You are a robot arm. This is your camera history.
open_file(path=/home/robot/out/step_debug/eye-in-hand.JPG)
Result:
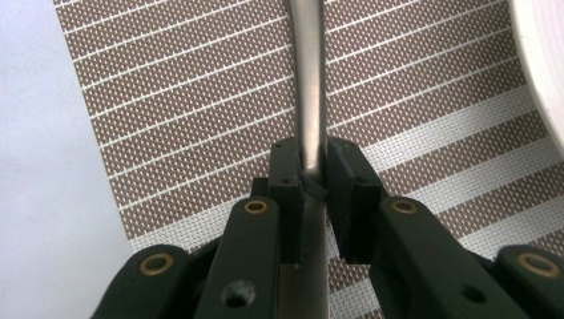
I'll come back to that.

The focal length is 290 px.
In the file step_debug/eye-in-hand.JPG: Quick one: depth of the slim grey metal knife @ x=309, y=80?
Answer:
3.9in
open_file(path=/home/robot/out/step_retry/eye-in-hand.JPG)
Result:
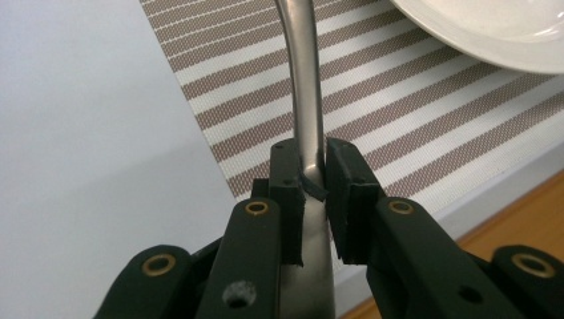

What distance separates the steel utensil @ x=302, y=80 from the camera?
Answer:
3.9in
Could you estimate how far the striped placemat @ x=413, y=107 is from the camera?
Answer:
7.5in
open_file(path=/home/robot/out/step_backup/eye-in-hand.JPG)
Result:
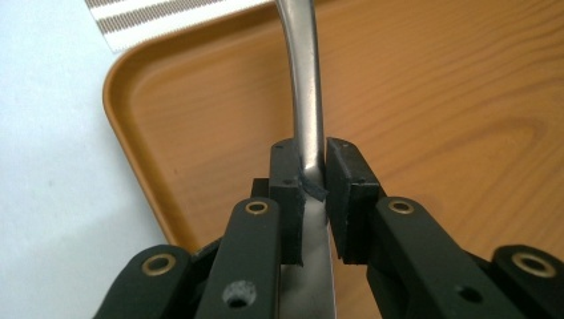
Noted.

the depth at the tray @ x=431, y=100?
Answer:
6.7in
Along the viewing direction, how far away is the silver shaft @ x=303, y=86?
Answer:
4.0in
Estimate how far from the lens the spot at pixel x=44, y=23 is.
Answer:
6.3in
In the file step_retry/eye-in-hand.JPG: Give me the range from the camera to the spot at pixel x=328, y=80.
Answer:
7.6in
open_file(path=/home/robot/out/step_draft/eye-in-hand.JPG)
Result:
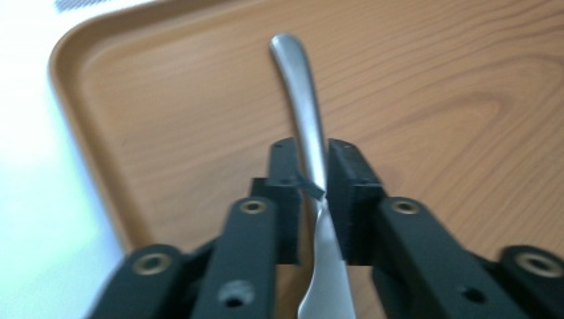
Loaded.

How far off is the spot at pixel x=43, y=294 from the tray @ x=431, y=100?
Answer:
7.8in
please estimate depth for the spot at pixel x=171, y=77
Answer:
5.8in
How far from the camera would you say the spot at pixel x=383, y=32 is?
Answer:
7.3in
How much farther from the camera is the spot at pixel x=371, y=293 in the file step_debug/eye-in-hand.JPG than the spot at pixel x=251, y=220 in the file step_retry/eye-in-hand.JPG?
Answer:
1.5in
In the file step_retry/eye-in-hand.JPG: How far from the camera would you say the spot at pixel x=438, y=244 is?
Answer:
2.4in
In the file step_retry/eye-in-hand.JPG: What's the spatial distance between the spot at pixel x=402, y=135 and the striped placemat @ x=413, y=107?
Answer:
1.0in
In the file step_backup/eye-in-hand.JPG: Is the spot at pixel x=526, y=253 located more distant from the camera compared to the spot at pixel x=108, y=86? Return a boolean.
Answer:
false
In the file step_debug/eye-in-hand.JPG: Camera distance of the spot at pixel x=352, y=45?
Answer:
4.7in
